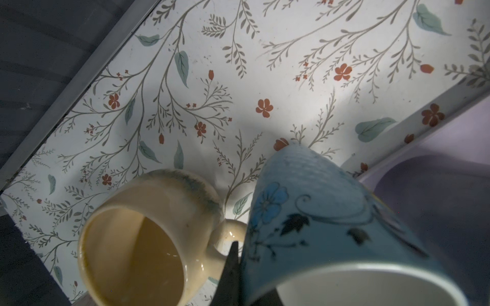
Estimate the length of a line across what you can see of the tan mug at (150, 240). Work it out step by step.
True size ≈ 8.4 cm
Endpoints: (110, 196), (196, 292)
Apparent size = √((196 - 110)² + (292 - 196)²) = 129 px
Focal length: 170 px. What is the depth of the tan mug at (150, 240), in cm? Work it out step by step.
Depth = focal length × true size / apparent size = 170 × 8.4 / 129 = 11.1 cm
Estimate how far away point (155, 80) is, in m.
0.186
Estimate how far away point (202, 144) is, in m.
0.187
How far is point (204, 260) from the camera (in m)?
0.115
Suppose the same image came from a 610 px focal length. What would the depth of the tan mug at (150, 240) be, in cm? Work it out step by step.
Depth = focal length × true size / apparent size = 610 × 8.4 / 129 = 39.7 cm
